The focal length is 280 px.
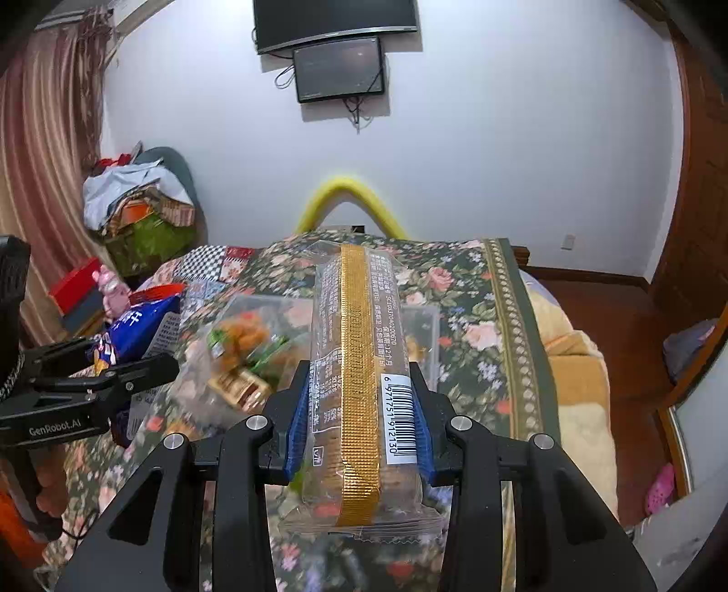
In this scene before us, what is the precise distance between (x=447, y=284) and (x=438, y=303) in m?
0.052

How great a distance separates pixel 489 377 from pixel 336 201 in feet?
4.010

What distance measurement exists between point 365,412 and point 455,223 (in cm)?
139.1

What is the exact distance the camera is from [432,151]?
1110 mm

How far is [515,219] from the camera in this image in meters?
1.224

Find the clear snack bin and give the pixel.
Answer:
(237, 355)

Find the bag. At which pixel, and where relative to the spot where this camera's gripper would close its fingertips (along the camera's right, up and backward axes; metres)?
(137, 324), offset (-0.124, 0.024, 0.006)

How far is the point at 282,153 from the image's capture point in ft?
3.973

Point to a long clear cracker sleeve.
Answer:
(360, 364)

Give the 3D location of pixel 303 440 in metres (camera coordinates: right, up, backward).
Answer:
(-0.016, -0.043, -0.080)

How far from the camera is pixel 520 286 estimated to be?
16.29 inches

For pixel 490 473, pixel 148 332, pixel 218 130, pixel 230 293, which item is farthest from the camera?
pixel 218 130

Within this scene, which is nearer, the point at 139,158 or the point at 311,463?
the point at 311,463

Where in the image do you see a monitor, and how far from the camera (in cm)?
[339,68], 87.1 cm

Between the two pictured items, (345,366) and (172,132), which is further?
(172,132)

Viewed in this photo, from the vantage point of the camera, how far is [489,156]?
1.065 meters

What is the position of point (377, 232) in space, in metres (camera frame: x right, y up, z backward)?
(0.116, 0.356, -1.417)

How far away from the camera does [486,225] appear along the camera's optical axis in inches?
50.30

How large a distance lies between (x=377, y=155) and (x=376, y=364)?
1.281 meters

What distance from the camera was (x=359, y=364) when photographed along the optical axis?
9.0 centimetres

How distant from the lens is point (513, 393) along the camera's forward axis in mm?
258
